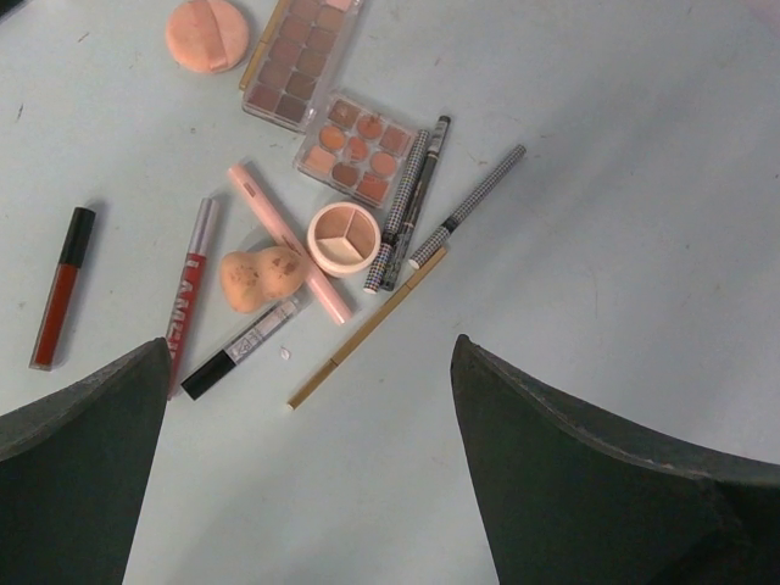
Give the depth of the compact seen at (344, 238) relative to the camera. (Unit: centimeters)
Depth: 35.1 cm.
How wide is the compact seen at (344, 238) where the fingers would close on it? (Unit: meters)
roughly 0.049 m
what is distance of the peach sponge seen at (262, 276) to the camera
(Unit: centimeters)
Approximately 31.7 cm.
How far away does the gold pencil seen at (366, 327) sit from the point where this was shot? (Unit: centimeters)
About 35.2 cm.
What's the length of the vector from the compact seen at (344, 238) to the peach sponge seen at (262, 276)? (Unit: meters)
Straight line: 0.067 m.
